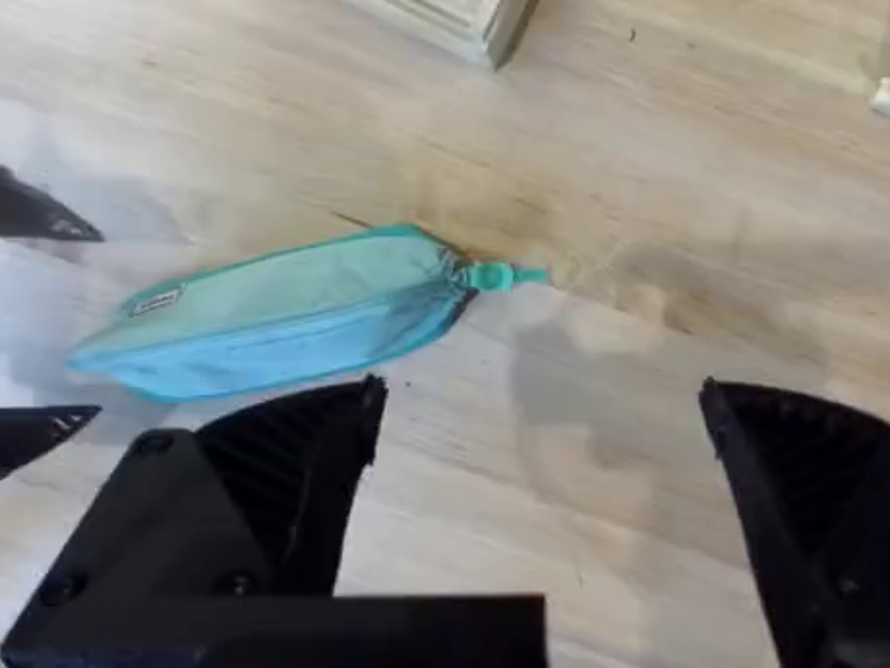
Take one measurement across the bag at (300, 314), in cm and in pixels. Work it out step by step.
Real span ≈ 26.4 cm
Edge pixels: (78, 370), (506, 263)
Apparent span = √((506 − 78)² + (370 − 263)²) = 441 px
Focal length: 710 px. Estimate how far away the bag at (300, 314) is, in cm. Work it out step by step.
Distance = focal length × real span ÷ apparent span = 710 × 26.4 ÷ 441 = 42.5 cm
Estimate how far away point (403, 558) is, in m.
0.493
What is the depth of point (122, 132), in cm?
48.4
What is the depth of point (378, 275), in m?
0.416
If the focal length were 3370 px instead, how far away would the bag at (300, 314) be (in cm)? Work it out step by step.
Distance = focal length × real span ÷ apparent span = 3370 × 26.4 ÷ 441 = 201.7 cm
